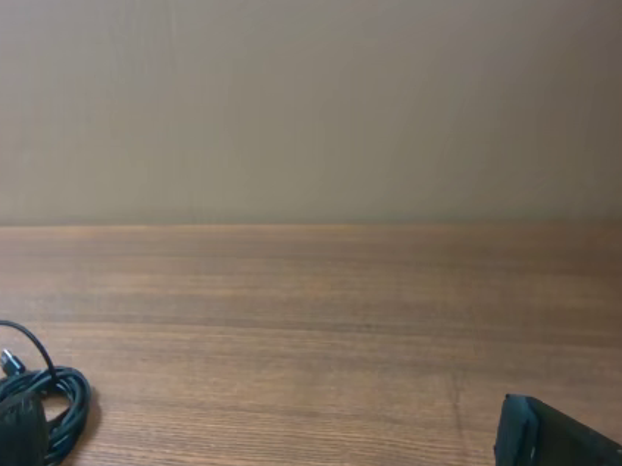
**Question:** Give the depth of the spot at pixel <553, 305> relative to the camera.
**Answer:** 452 millimeters

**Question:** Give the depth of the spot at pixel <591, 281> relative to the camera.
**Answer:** 485 millimeters

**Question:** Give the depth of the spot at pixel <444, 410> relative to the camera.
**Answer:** 335 millimeters

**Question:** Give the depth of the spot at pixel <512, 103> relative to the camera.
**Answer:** 578 millimeters

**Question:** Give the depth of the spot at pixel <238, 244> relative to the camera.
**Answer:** 588 millimeters

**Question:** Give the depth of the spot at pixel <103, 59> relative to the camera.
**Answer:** 578 millimeters

